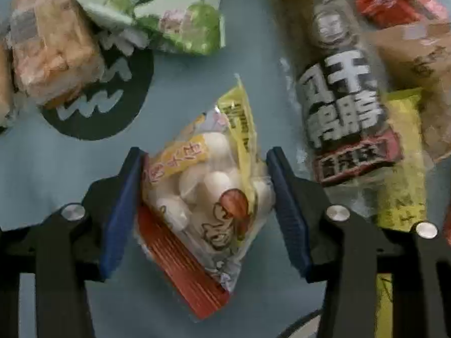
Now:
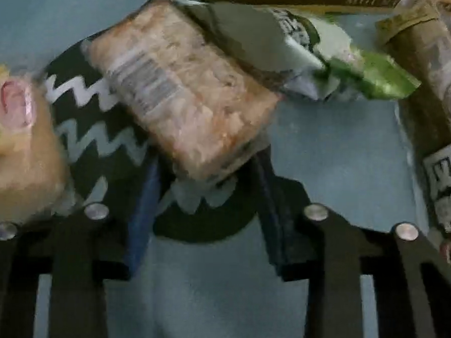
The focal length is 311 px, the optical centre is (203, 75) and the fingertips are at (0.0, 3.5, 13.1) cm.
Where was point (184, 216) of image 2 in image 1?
[83, 119]
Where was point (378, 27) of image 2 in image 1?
out of view
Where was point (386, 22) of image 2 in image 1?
out of view
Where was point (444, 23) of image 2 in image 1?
out of view
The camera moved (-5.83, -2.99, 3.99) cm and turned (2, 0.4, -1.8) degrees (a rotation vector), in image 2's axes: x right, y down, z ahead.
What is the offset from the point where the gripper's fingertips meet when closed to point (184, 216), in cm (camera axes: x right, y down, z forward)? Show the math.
In image 1: (83, 119)
Lens distortion: too large to triangulate
Depth by eye ≈ 11.7 cm
Right of the camera ≈ -0.8 cm
Down from the camera ≈ 5.7 cm
Offset = (right, down, depth) - fingertips = (-0.8, 5.7, 11.7) - (0.0, 3.5, 13.1) = (-0.8, 2.2, -1.4) cm
Between the fingers? no
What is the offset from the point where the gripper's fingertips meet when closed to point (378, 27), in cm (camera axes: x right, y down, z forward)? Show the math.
In image 1: out of view, so can't triangulate
Depth by eye ≈ 16.6 cm
Right of the camera ≈ 10.6 cm
Down from the camera ≈ -2.9 cm
Offset = (right, down, depth) - fingertips = (10.6, -2.9, 16.6) - (0.0, 3.5, 13.1) = (10.6, -6.4, 3.5) cm
Between the fingers? no
